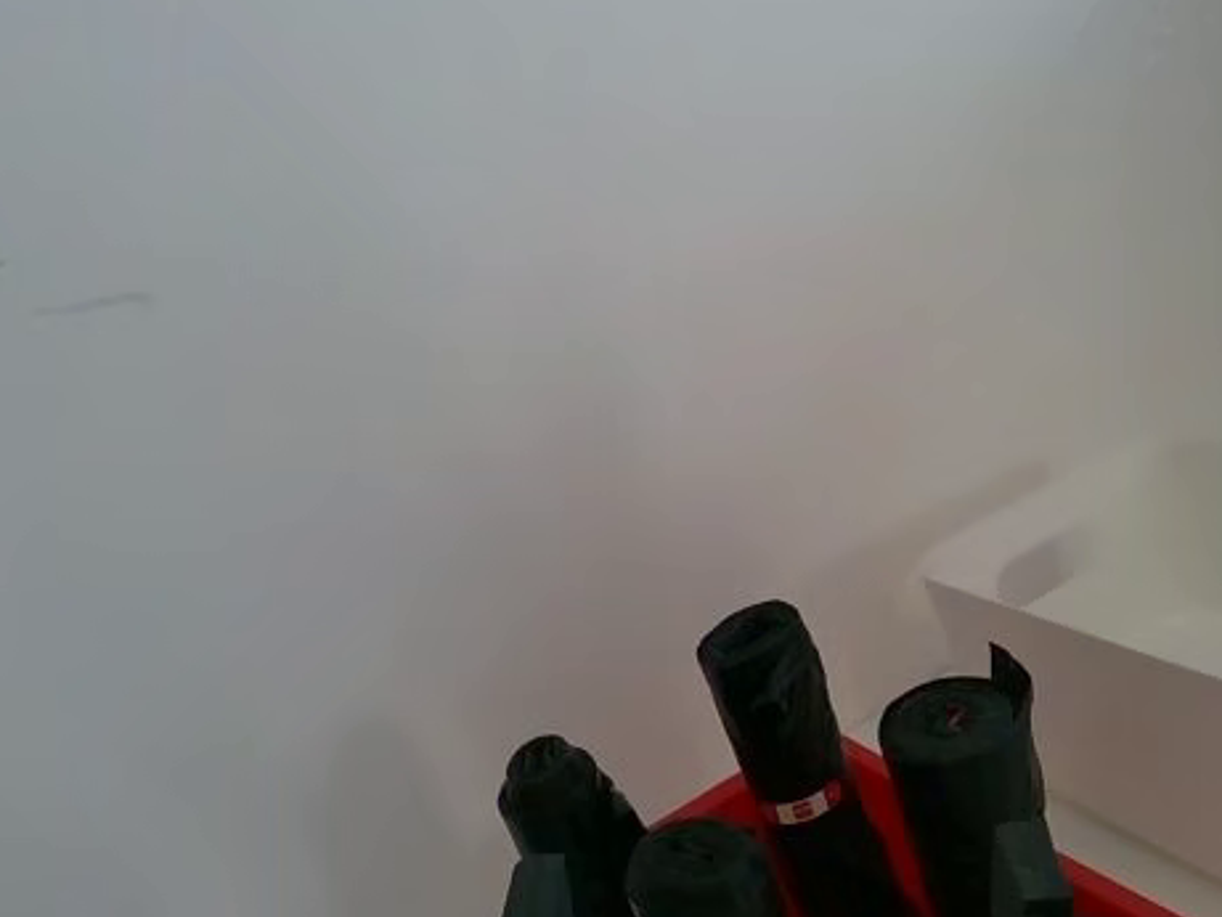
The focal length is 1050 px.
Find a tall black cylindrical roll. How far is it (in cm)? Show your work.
Pixel: (762, 663)
Edges: (758, 800), (845, 766)
Size in pixels = √((845 − 758)² + (800 − 766)²) = 93 px
Physical size ≈ 3.7 cm
Distance = focal length × physical size / size in pixels = 1050 × 3.7 / 93 = 41.8 cm
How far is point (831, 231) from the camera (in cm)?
56.2
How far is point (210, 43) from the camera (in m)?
0.410
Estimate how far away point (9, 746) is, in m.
0.417
